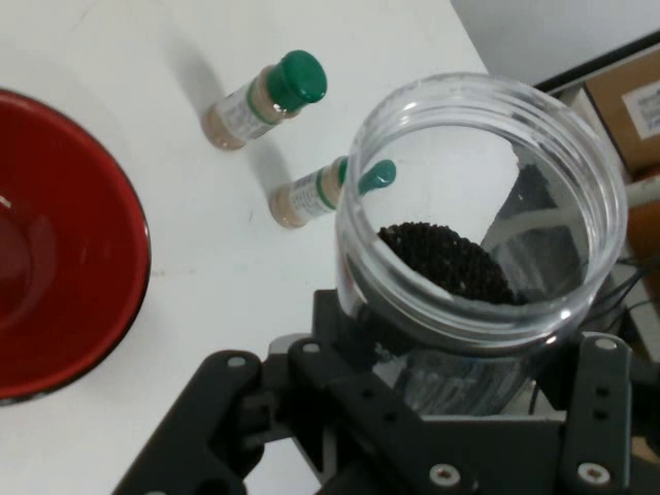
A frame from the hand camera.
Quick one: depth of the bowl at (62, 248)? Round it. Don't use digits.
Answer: thirty-five centimetres
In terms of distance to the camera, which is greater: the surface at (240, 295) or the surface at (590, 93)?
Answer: the surface at (590, 93)
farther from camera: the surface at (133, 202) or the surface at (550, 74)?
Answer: the surface at (550, 74)
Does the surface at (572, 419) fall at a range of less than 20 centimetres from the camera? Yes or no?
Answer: yes
